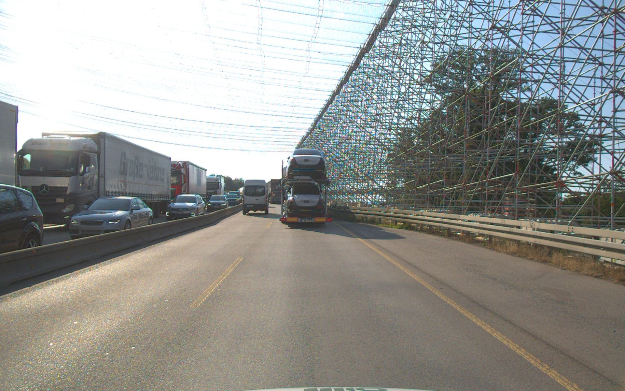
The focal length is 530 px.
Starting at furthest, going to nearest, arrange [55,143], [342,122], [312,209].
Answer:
[342,122] → [312,209] → [55,143]

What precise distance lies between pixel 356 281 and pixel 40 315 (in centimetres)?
510

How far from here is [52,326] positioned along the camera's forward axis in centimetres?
604

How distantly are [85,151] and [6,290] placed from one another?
14.5 m

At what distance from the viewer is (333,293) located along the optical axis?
8315 mm

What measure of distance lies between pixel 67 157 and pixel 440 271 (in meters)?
18.1

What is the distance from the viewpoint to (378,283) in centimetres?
930

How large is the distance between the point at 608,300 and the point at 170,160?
3248 cm

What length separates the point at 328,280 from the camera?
31.7 ft

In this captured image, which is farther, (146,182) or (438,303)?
(146,182)

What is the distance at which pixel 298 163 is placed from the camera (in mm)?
25100

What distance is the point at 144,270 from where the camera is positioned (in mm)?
10502

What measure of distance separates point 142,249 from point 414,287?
8.84 meters

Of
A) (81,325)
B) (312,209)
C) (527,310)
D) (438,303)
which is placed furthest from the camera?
(312,209)

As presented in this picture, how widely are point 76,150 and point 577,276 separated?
1853 cm

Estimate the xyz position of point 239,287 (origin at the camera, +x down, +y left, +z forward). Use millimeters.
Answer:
(1497, 1289, 8653)

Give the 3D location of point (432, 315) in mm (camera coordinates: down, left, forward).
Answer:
(1539, -1506, 6906)

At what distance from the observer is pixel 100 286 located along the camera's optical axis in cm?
874

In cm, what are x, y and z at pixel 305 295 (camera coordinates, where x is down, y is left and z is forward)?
(152, 19, 819)

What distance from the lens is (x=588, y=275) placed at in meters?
10.5

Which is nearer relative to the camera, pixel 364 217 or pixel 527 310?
pixel 527 310

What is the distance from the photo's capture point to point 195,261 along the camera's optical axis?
12.1 m
